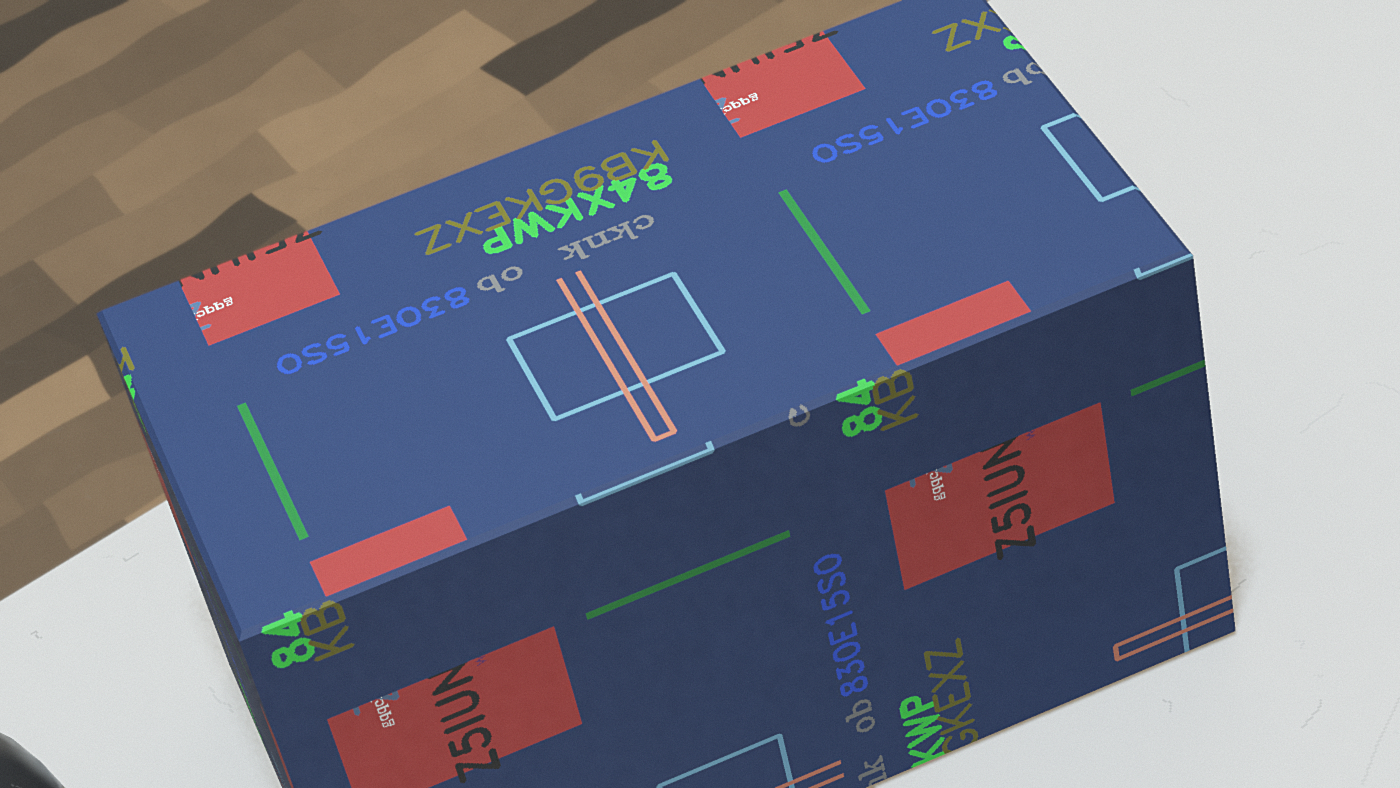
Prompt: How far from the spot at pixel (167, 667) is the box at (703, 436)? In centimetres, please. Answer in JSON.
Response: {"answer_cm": 12.3}

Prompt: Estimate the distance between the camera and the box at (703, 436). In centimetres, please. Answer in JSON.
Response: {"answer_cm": 46.9}

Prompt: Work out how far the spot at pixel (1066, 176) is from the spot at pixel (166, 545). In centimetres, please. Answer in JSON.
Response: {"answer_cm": 16.1}

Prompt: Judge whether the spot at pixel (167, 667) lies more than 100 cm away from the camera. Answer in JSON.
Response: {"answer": false}

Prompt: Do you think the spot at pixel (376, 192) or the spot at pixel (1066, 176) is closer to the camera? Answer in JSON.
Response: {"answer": "spot at pixel (1066, 176)"}

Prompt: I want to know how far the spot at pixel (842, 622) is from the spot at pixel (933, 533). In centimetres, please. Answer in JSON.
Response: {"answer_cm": 1.7}

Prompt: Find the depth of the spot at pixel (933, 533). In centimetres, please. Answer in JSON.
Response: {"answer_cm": 49.1}

